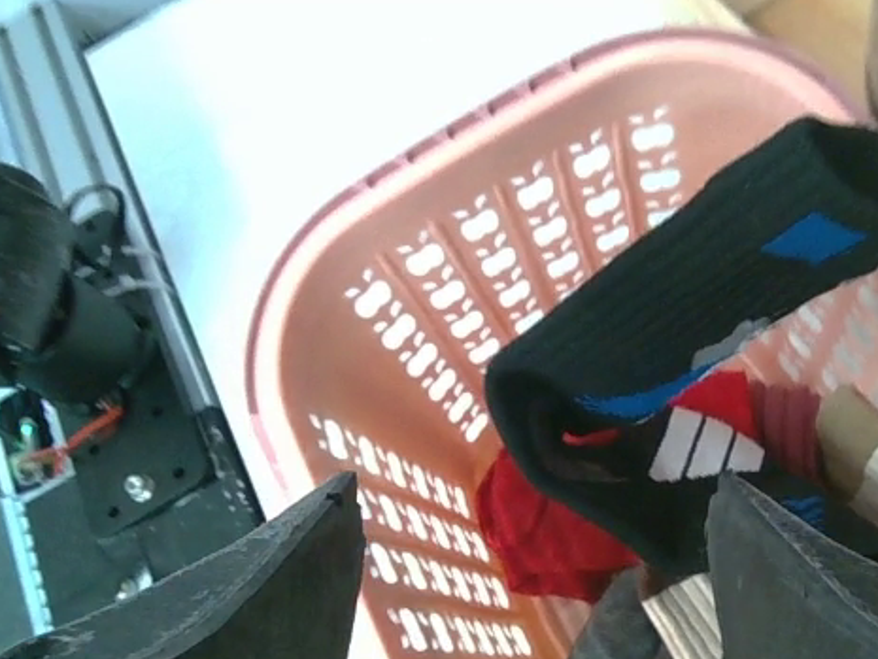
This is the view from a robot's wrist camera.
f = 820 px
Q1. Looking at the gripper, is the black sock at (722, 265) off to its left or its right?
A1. Right

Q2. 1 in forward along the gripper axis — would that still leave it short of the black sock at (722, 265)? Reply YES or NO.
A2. YES

